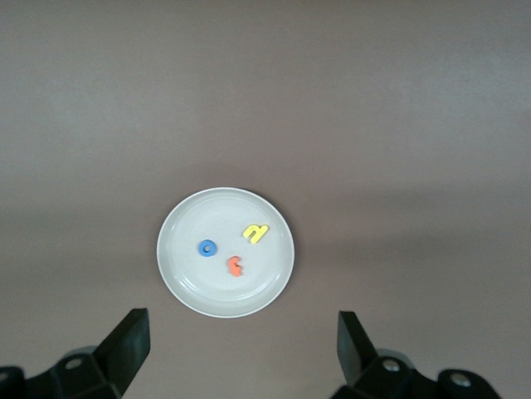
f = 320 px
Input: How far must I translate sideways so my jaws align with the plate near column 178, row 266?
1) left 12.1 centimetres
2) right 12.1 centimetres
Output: 1)
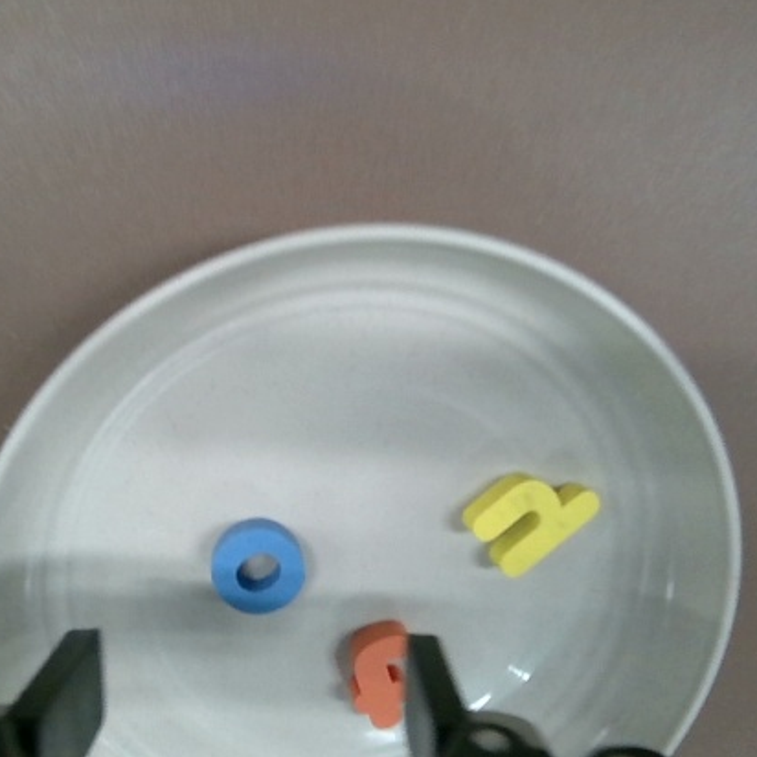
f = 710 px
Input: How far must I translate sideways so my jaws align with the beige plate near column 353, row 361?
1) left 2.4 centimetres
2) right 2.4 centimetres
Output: 2)
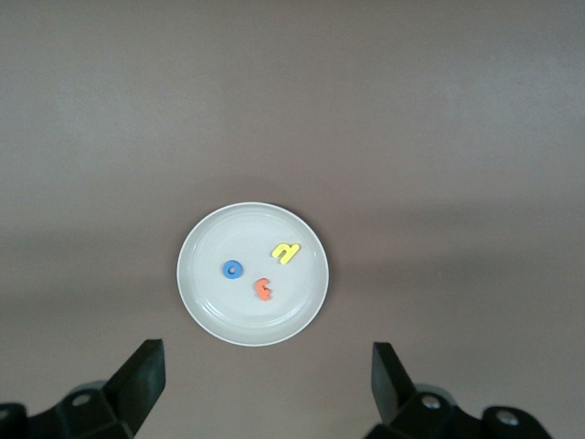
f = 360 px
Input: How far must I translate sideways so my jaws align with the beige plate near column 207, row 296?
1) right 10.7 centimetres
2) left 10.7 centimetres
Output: 2)
